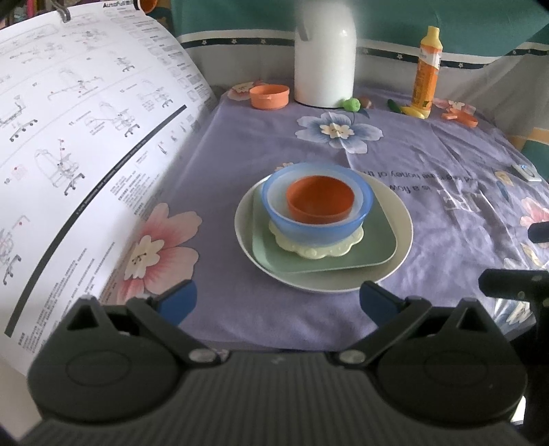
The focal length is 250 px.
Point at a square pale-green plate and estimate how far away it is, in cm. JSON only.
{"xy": [376, 248], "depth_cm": 23.2}
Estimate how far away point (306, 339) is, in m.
0.189
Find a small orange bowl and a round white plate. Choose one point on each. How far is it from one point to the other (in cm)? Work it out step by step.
Small orange bowl: at (317, 199), depth ≈ 25.7 cm
Round white plate: at (340, 281), depth ≈ 21.1 cm
Offset across the image ≈ 7.5 cm
Depth offset = 25.7 - 21.1 = 4.6 cm
Total distance = √(offset across the image² + depth offset²) = √(7.5² + 4.6²) = 8.8 cm
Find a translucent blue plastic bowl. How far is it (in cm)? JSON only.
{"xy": [313, 236], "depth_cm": 21.2}
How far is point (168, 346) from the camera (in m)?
0.063
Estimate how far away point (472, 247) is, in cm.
24.2
